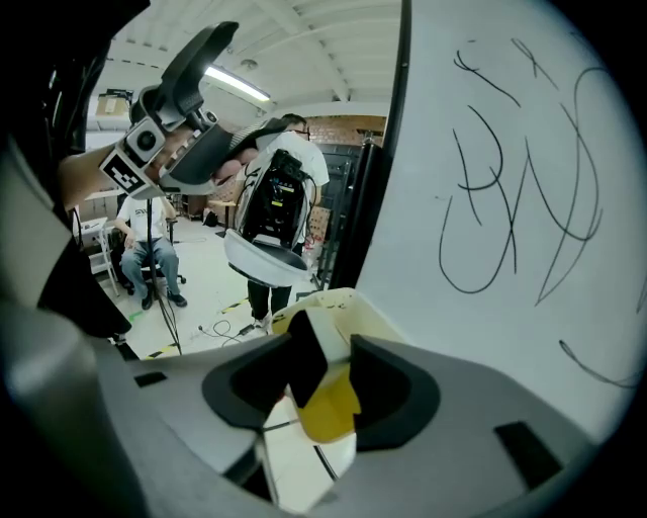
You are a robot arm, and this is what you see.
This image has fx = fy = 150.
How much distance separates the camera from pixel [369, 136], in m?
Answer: 1.130 metres
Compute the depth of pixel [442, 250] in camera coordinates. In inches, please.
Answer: 3.8 inches
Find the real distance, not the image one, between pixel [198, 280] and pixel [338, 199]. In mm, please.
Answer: 2002 millimetres
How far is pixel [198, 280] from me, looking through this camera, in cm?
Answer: 167.2 centimetres
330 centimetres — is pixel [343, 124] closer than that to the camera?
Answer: Yep
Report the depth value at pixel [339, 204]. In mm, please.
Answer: 1461 millimetres
